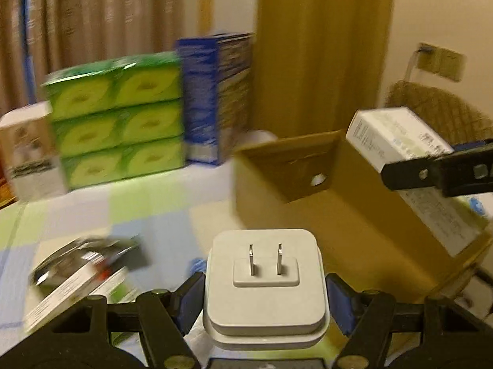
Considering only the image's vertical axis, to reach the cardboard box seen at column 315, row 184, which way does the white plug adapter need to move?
up

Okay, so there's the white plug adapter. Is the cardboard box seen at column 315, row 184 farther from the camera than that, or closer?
farther

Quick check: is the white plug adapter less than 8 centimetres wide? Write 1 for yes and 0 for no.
1

